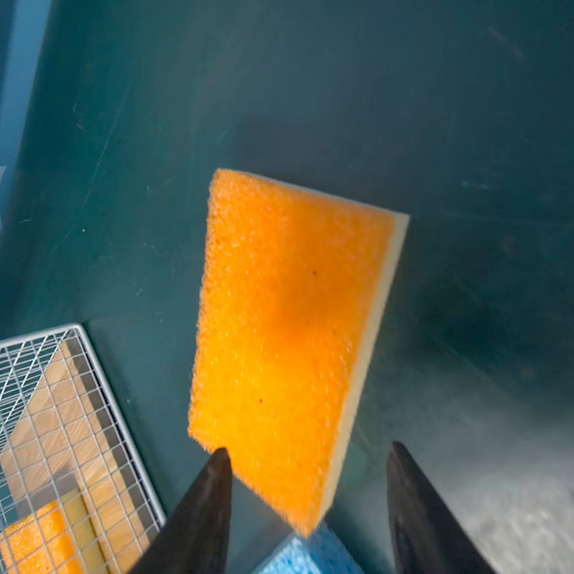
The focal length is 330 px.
- Quick one: fingertip distance to the light blue sponge at 310,565?
- about 6.6 centimeters
- sideways offset the orange sponge at 304,250 vs gripper
- 0.2 centimeters to the right
- If the hand keeps moving straight where it points, how far until the fingertips are level with the orange sponge at 304,250?
- about 3.5 centimeters
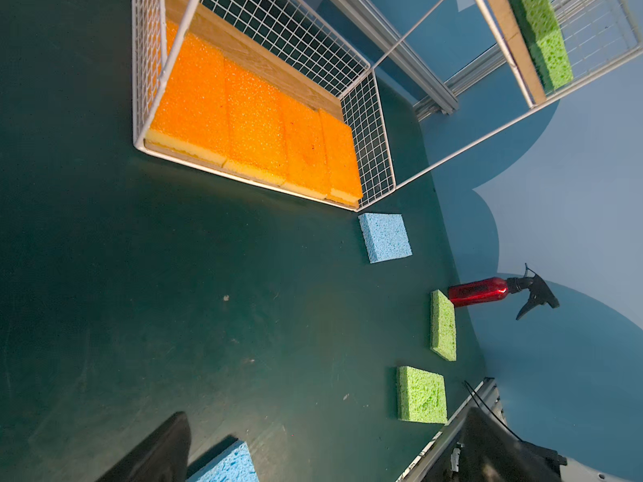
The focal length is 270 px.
- Quick one: fingertip distance to the orange sponge at 188,127?
- about 25.0 centimeters
- sideways offset the blue sponge at 385,233 vs gripper
- 10.5 centimeters to the right
- If the hand keeps moving straight where it points, how far until the fingertips are level with the blue sponge at 385,233?
- about 37.6 centimeters
